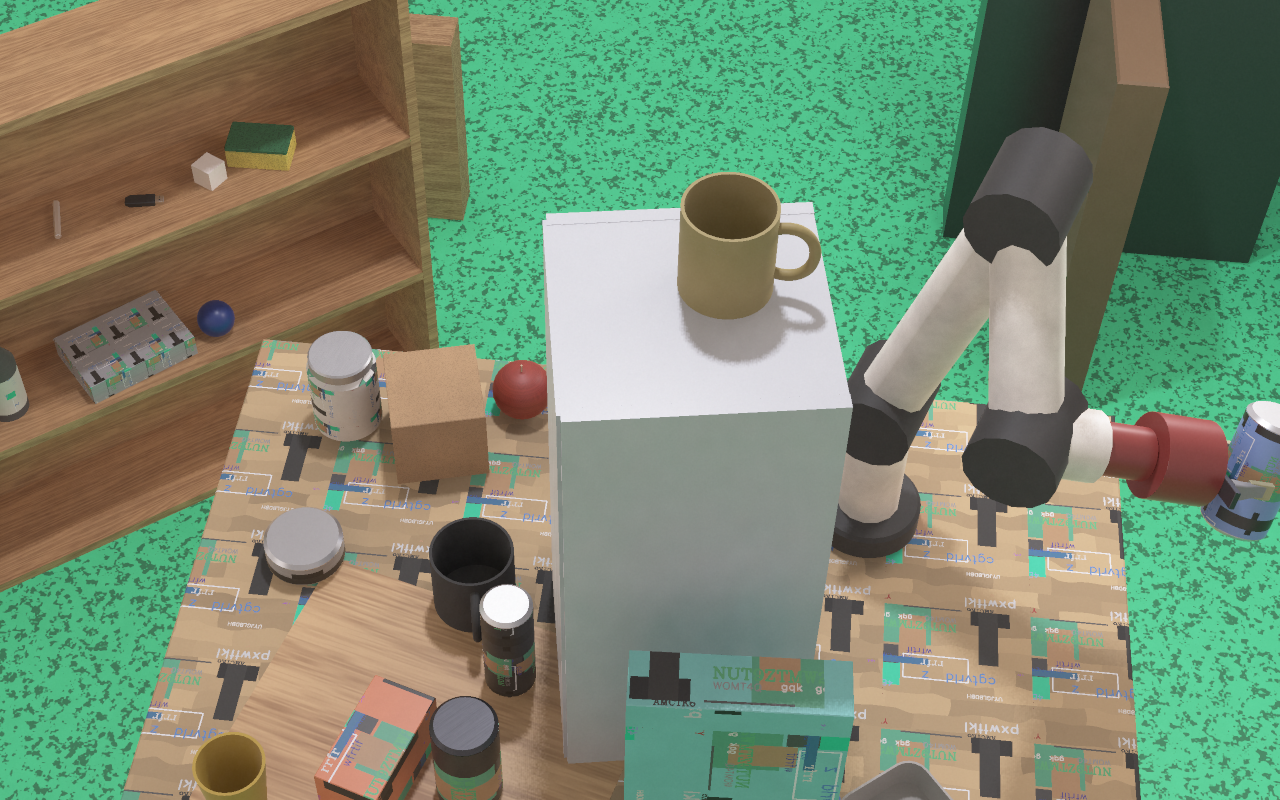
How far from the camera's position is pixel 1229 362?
343.2 cm

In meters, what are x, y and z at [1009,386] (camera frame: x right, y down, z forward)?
(0.332, -0.012, 1.765)

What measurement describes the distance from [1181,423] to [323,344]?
3.060ft

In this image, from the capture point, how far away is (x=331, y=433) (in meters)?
2.228

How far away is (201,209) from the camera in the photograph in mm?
2799

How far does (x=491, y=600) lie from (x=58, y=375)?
128.2cm

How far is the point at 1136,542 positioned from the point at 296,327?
4.536 ft

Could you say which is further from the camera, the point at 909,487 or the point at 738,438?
the point at 909,487

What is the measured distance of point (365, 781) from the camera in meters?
1.877

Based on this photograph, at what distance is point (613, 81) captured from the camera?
3888 mm

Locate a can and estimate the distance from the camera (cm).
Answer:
(466, 750), 184.6 cm

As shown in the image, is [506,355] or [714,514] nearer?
[714,514]

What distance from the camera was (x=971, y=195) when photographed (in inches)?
138.97

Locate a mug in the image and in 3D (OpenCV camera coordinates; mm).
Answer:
(468, 563), at (-185, 177, 2125)

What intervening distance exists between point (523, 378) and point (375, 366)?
0.167m

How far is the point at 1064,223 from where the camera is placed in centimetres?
171.2

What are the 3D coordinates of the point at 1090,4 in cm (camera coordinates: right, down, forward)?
(71.4, -62.7, 311.5)

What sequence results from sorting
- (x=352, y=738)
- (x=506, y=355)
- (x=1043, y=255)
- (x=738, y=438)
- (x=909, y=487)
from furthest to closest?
(x=506, y=355) → (x=909, y=487) → (x=352, y=738) → (x=1043, y=255) → (x=738, y=438)

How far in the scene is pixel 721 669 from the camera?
66.85 inches
